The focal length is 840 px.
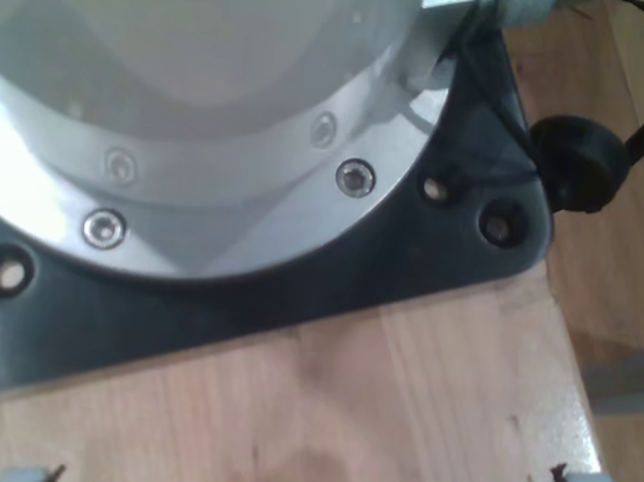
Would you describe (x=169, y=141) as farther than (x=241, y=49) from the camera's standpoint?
Yes

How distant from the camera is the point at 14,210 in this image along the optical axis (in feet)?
0.563

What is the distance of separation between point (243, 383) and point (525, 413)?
6.5 centimetres

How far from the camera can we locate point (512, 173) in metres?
0.197

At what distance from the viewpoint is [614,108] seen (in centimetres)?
113.9

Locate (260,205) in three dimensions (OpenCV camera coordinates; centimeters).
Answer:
(-1.3, -0.8, 17.8)

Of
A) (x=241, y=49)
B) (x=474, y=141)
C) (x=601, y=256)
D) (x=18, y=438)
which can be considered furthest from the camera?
(x=601, y=256)

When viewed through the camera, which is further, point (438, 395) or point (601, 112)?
point (601, 112)

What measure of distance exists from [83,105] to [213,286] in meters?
0.064

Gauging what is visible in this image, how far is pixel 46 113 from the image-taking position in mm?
140

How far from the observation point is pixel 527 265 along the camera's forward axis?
0.633 feet

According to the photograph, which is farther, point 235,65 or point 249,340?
point 249,340

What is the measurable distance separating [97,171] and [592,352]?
3.204 feet

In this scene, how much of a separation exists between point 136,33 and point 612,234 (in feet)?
3.460

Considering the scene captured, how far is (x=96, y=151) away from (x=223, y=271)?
3.8 cm

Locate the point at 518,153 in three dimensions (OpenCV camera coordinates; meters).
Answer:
(0.046, -0.020, 0.198)

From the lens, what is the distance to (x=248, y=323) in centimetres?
18.3

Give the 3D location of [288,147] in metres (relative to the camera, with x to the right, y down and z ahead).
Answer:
(-0.006, -0.018, 0.160)

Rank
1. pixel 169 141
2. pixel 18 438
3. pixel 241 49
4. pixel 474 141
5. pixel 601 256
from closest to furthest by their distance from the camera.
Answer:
pixel 241 49 → pixel 169 141 → pixel 18 438 → pixel 474 141 → pixel 601 256

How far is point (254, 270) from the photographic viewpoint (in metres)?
0.177

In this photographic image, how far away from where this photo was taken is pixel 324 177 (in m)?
0.182

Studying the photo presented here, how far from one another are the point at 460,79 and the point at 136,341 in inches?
3.76

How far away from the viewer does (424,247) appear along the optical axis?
19.1 centimetres
